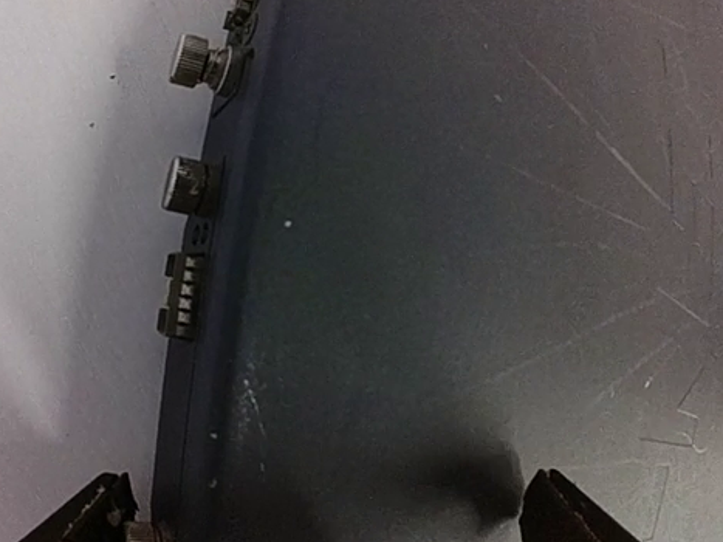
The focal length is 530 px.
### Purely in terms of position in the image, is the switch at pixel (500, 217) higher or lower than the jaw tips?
Higher

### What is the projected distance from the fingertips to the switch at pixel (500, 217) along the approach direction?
27 millimetres

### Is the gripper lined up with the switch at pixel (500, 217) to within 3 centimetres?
No

